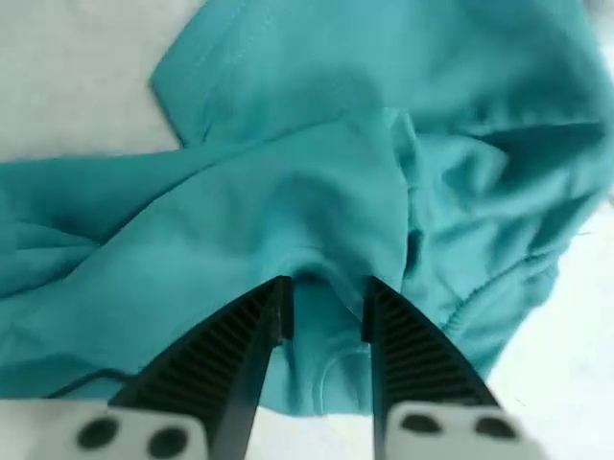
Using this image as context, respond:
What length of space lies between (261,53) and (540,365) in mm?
170

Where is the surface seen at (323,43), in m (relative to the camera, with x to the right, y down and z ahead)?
(0.002, -0.058, 0.135)

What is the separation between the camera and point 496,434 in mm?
72

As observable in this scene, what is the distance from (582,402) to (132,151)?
0.717 ft

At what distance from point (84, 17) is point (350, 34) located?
0.08m

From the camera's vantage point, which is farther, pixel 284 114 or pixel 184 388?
pixel 284 114

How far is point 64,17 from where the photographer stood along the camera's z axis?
136 mm

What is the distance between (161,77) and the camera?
0.14 metres

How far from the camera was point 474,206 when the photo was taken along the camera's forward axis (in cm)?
15.2

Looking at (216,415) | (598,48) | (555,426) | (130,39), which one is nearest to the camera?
(216,415)

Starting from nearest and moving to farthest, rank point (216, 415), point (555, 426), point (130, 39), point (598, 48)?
point (216, 415) < point (598, 48) < point (130, 39) < point (555, 426)

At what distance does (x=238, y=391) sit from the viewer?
0.09m

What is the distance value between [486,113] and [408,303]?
0.07 metres

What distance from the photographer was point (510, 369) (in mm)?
190

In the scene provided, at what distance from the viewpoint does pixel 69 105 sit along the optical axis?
148 millimetres

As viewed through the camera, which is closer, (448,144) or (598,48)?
(598,48)

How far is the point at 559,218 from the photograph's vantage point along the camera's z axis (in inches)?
5.68

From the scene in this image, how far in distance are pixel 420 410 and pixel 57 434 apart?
0.06 m

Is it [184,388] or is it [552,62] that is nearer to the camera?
[184,388]

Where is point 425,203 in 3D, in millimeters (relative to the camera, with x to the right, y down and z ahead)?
(39, -10, 154)

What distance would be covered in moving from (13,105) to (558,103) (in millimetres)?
176

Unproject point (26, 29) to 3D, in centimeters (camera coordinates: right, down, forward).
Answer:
(-9.3, -6.4, 13.8)

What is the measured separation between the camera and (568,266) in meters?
0.17
